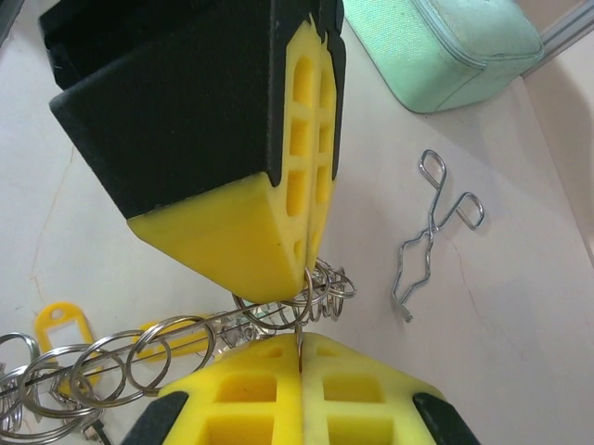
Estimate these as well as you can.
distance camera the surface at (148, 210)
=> 0.074 metres
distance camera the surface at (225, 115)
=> 0.065 metres
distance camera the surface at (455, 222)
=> 0.396 metres
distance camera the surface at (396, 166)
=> 0.384 metres
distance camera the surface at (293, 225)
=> 0.081 metres
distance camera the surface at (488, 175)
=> 0.471 metres
